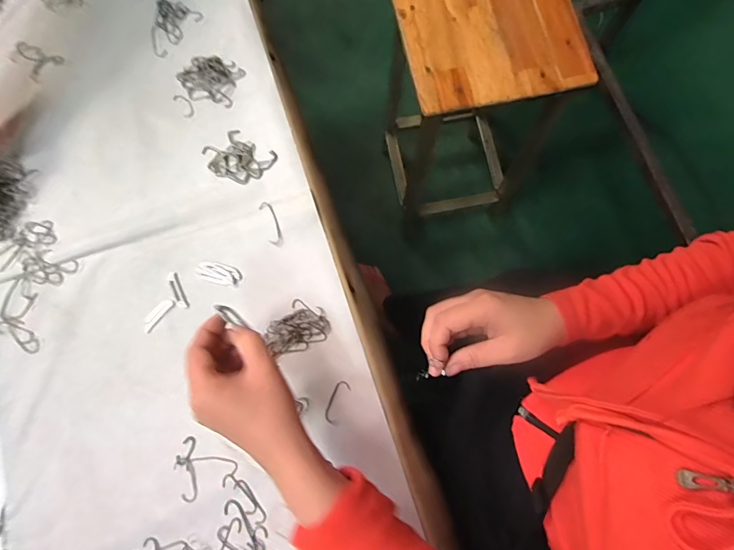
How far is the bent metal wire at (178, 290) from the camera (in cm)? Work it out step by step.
Edges: (170, 271), (184, 308)
Actual span ≈ 4.3 cm
Apparent span = √((184 - 170)² + (308 - 271)²) = 40 px
Focal length ≈ 420 px
Distance from the camera = focal length × actual span / apparent span = 420 × 4.3 / 40 = 45.1 cm
